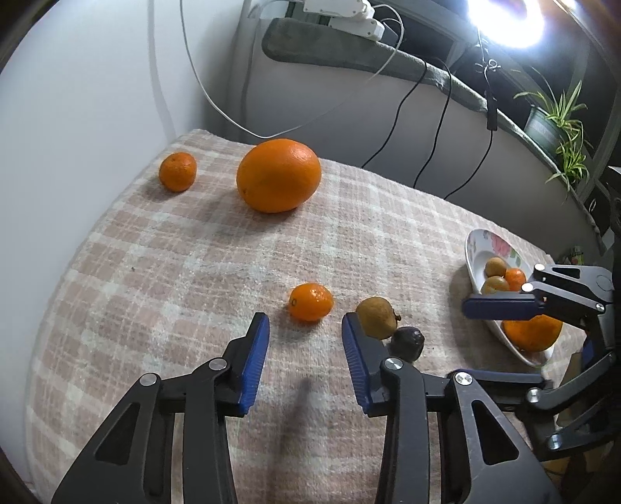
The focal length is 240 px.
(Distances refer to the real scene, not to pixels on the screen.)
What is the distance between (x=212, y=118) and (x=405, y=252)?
37.5 centimetres

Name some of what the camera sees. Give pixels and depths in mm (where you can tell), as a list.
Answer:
- checked cloth (193, 271): 151 mm
- white wall (78, 97)
- plant (562, 125)
- small mandarin (310, 301): 138 mm
- power strip (342, 15)

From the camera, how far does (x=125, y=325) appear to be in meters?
0.11

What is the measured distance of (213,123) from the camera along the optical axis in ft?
1.17

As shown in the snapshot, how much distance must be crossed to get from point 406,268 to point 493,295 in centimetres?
9.3

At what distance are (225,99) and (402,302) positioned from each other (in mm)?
442

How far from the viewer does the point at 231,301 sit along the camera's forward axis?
144mm

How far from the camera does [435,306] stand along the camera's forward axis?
182 millimetres

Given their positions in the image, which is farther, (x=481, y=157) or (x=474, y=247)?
(x=481, y=157)

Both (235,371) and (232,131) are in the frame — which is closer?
(235,371)

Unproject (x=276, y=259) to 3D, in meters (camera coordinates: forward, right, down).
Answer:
(0.174, -0.022, 0.002)

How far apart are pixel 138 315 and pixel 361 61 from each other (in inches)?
17.46

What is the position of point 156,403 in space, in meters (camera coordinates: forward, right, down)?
(0.053, -0.047, 0.046)

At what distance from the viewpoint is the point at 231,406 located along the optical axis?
0.06m

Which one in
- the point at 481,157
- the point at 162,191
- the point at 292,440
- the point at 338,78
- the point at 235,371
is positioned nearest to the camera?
the point at 235,371

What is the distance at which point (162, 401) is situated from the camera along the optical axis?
0.06 m

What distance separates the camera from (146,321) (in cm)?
11.8

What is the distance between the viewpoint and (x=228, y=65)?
0.990ft
